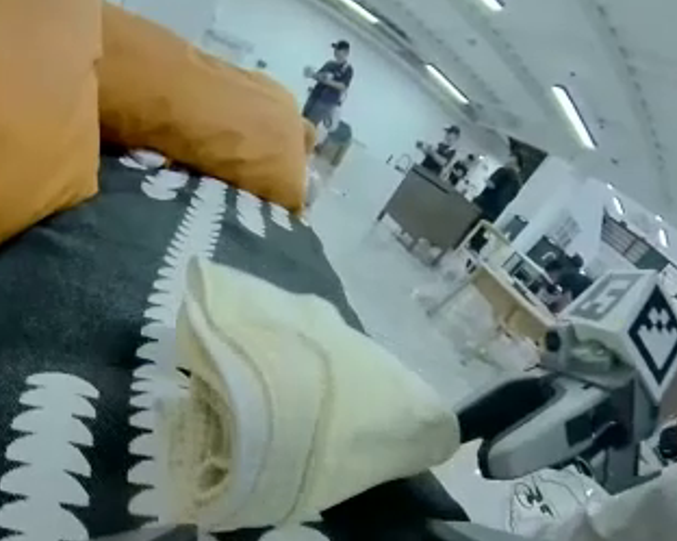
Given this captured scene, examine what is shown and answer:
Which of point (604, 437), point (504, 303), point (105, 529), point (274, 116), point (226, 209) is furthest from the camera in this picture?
point (504, 303)

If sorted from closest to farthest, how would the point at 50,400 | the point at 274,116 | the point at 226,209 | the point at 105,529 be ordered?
the point at 105,529, the point at 50,400, the point at 226,209, the point at 274,116

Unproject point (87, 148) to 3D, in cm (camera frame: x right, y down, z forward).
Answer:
(-25.3, -14.2, 29.5)

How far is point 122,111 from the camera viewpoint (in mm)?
418

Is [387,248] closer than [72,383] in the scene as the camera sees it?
No

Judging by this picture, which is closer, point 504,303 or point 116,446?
point 116,446

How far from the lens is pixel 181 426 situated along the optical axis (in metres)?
0.158

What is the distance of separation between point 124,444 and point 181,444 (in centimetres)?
3.1

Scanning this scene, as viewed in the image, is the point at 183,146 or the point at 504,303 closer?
the point at 183,146

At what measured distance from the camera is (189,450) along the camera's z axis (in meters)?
0.145

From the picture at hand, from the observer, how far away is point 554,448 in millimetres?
156

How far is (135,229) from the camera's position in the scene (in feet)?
1.002

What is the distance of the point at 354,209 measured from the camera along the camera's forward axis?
3400 mm

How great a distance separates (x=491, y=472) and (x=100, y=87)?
1.994 ft

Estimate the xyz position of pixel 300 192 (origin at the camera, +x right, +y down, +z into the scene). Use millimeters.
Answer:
(-74, -158, 671)

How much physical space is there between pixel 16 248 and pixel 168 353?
0.523 ft

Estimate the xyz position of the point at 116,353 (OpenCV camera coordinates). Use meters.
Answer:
(-0.145, 0.047, 0.181)

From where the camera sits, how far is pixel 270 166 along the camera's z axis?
61.0 cm

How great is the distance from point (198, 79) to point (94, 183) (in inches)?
11.43

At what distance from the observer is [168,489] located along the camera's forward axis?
0.128m

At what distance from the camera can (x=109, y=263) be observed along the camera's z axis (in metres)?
0.246

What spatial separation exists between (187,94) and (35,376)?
493 mm

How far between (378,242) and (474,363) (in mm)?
1357
